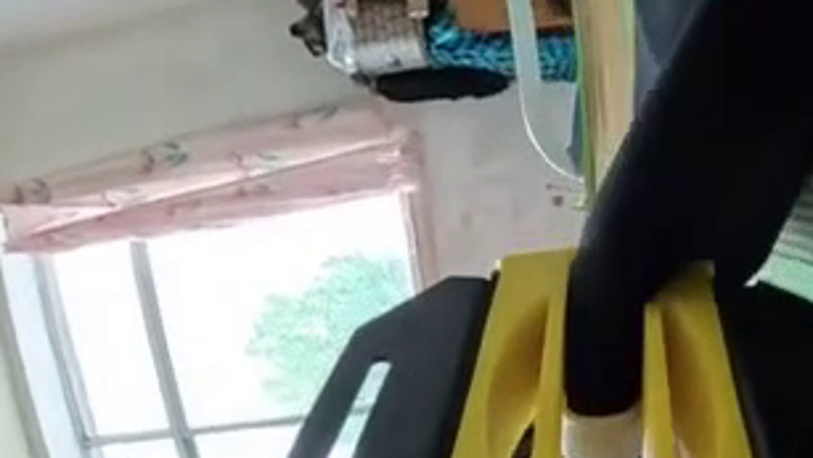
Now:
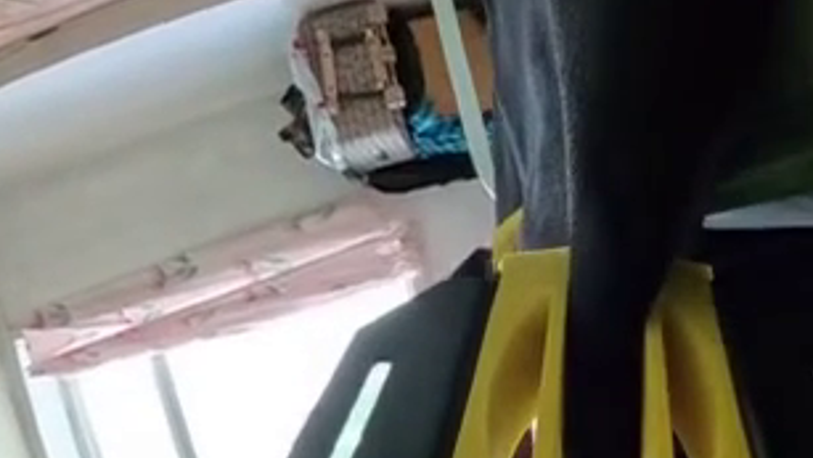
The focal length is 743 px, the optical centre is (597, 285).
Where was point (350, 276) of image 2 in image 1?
[345, 183]
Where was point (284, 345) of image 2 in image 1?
[270, 242]
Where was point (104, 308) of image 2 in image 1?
[87, 188]
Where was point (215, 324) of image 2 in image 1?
[201, 215]
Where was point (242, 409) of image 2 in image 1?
[219, 305]
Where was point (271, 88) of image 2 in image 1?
out of view
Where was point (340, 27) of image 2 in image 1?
out of view
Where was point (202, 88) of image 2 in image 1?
out of view
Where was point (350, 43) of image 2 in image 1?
out of view
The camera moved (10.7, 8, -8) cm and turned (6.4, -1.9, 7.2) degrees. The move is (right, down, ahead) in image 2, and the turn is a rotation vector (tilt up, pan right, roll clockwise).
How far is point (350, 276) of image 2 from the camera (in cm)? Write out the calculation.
Match in image 1: (345, 183)
Lens distortion: too large to triangulate
Estimated depth: about 349.1 cm
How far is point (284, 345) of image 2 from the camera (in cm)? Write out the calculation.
Match in image 1: (270, 242)
Lens distortion: too large to triangulate
Estimated depth: about 368.9 cm
